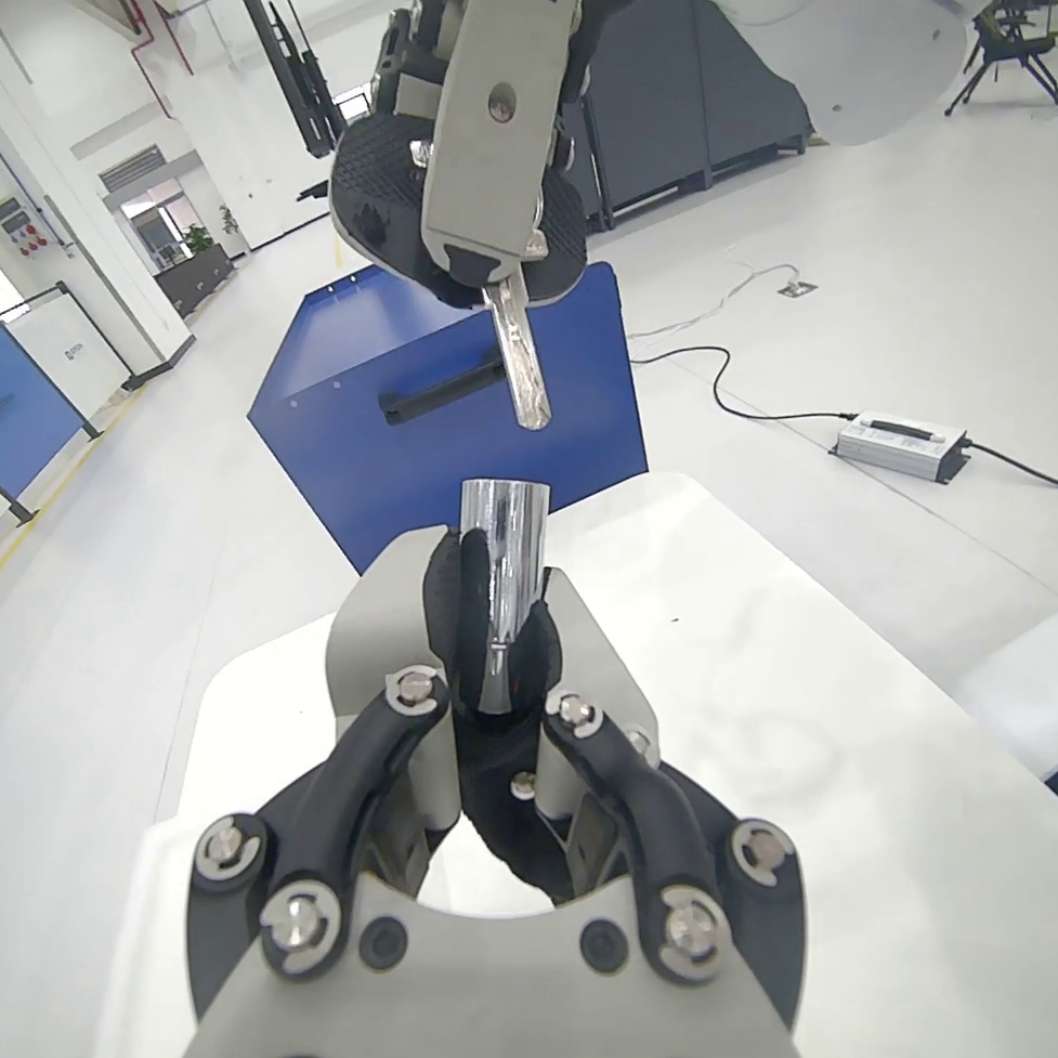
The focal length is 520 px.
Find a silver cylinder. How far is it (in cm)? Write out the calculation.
Pixel: (507, 509)
Endpoints: (488, 711), (506, 480)
Apparent size = sqrt((506 - 488)**2 + (711 - 480)**2) = 232 px
Actual size ~ 5.0 cm
Distance from the camera = focal length * actual size / apparent size = 520 * 5.0 / 232 = 11.2 cm
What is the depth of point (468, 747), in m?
0.11
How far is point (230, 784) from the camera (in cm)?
47.6
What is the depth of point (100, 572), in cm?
244.1
